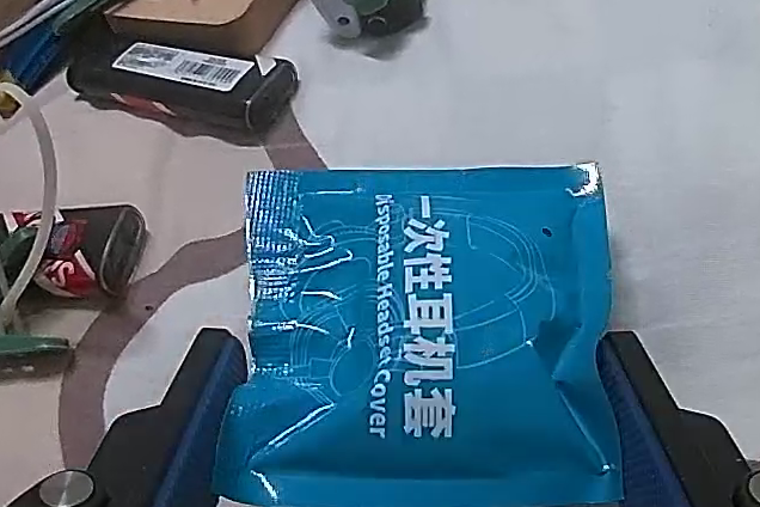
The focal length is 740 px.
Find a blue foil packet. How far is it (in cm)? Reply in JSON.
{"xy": [429, 315], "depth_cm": 11.1}
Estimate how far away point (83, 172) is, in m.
0.20
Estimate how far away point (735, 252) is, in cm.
13.6
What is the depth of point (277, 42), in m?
0.21
